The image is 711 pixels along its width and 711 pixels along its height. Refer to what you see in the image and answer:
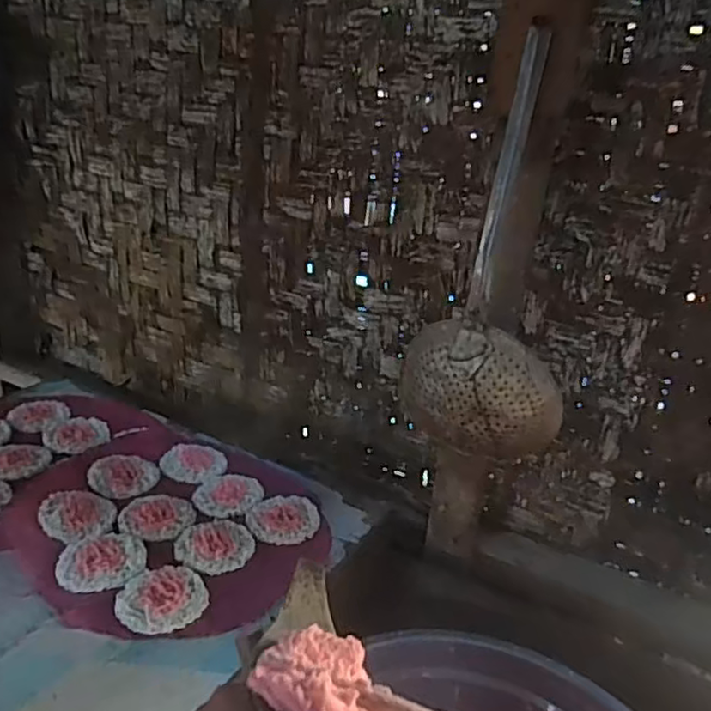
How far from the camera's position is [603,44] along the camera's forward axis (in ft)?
2.373

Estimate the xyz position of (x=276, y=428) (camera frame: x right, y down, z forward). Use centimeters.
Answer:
(-13.4, 12.4, 110.9)

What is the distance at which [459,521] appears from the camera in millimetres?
823

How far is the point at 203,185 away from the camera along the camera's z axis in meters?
1.007

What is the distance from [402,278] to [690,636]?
59.5cm

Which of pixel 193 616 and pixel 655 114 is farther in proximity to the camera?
pixel 655 114

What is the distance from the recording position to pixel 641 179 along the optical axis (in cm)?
74.6

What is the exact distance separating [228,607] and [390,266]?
492 millimetres

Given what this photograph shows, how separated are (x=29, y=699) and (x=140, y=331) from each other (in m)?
0.757

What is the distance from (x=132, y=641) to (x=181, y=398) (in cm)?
65.4

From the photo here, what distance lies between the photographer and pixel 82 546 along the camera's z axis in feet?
2.171

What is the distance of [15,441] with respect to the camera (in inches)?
33.19

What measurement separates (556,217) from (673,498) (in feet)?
1.272

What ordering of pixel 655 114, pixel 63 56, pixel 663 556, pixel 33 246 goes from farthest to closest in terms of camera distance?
pixel 33 246, pixel 63 56, pixel 663 556, pixel 655 114

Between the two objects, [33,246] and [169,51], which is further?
[33,246]

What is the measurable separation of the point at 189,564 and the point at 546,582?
0.464 m

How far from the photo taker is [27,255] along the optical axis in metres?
1.269

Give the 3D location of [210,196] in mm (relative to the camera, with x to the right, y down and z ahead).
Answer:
(-224, -246, 1007)

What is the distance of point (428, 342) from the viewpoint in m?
0.703

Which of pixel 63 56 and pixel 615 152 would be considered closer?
pixel 615 152

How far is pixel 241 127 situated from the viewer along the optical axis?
951 mm

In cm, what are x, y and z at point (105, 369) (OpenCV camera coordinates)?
(-48.9, 2.8, 127.1)

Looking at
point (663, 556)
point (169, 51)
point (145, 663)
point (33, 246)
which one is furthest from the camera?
point (33, 246)
